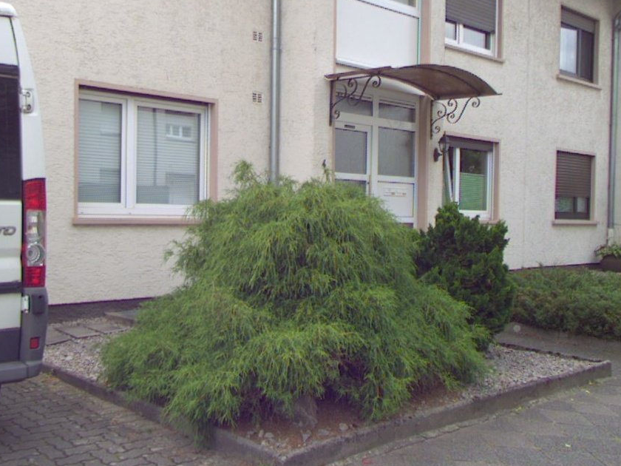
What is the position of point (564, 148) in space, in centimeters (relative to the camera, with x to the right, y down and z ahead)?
(497, -163, 1560)

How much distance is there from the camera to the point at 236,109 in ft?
29.5

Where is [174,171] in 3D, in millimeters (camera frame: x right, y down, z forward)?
(-1606, -694, 8498)

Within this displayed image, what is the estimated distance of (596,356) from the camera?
713 centimetres

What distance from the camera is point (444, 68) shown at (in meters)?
9.80

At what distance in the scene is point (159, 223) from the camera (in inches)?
319

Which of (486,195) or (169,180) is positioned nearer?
(169,180)

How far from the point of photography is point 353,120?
974 centimetres

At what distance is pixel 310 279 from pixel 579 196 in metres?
14.2

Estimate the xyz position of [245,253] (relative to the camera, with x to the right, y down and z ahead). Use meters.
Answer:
(-0.43, 0.13, 4.79)

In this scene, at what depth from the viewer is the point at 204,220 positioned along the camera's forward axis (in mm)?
5450

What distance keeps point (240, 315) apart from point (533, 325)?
18.1 feet

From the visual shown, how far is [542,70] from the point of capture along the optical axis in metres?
14.6

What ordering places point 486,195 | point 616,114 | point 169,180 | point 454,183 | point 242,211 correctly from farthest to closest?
point 616,114
point 486,195
point 454,183
point 169,180
point 242,211

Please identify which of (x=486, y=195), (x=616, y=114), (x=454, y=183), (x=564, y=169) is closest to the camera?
(x=454, y=183)

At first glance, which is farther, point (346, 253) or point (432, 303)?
point (432, 303)

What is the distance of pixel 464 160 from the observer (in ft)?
42.7

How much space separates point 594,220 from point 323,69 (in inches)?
373

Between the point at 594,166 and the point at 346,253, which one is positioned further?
the point at 594,166

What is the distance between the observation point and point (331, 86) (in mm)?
9167

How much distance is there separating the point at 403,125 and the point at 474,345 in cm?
471

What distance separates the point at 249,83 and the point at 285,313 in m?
4.97

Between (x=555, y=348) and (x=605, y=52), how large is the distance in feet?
34.9
